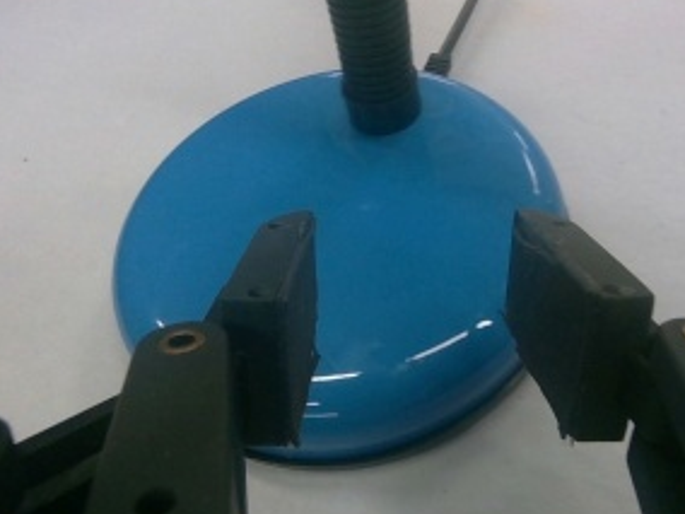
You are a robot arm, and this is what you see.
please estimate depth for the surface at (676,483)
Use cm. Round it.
6 cm
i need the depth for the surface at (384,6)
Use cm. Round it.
14 cm
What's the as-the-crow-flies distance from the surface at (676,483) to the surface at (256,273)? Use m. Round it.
0.06 m
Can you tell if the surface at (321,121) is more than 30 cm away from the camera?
No
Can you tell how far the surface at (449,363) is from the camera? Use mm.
122 mm
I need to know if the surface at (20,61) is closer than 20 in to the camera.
Yes
